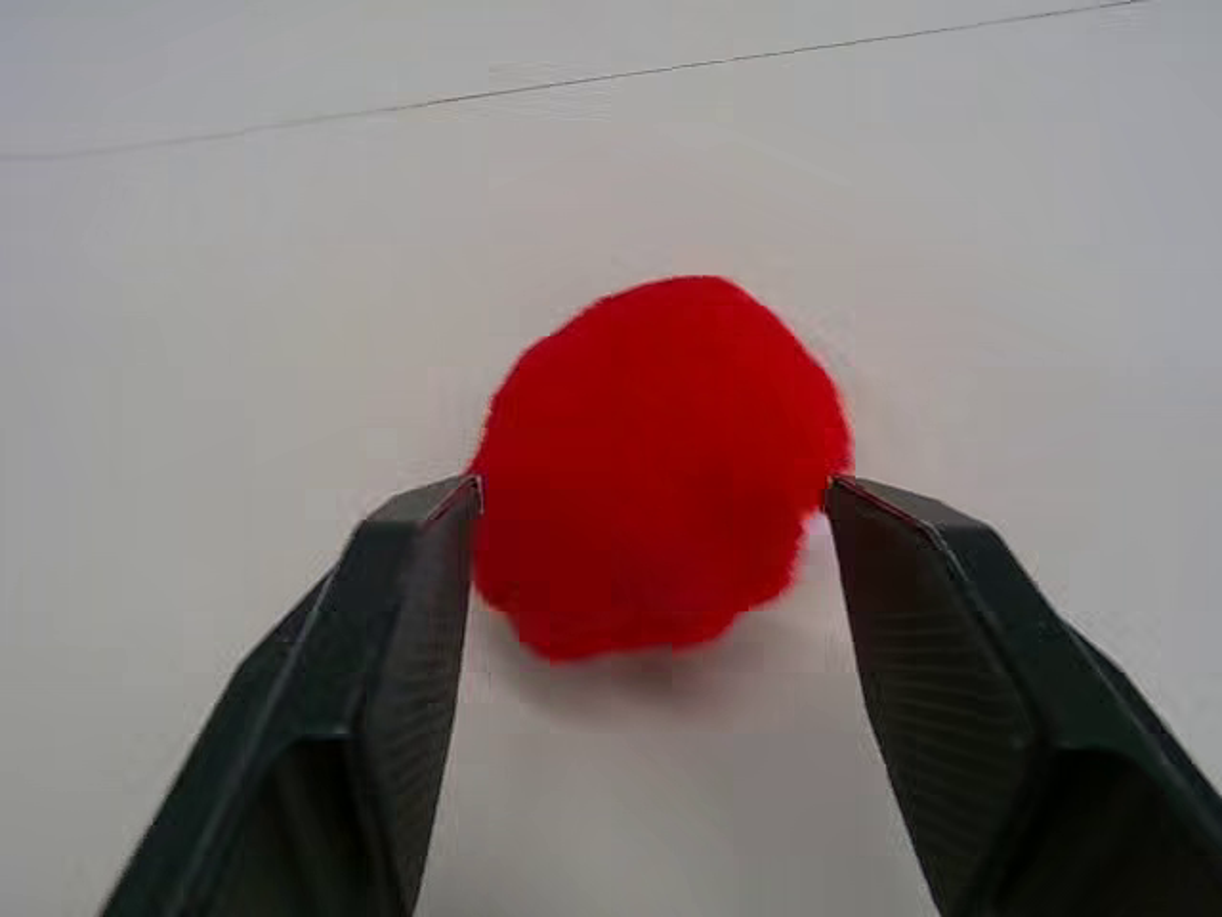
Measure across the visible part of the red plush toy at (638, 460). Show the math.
Real size ~ 5.3 cm
Edge pixels: (552, 335), (743, 612)
Size in the image = sqrt((743 - 552)**2 + (612 - 335)**2) = 336 px
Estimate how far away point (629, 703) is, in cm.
10.6
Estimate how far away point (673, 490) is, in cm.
10.4
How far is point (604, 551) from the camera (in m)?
0.105
